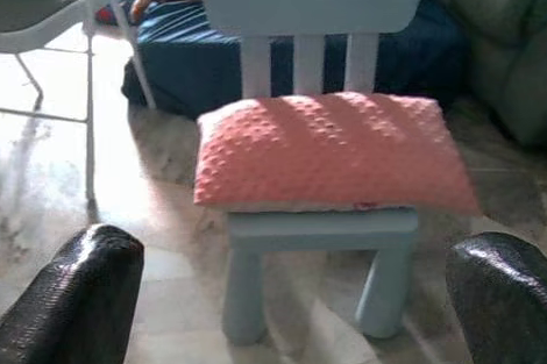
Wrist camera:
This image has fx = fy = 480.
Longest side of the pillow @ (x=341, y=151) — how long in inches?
15.2 inches.
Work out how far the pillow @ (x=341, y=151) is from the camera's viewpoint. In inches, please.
26.7 inches.
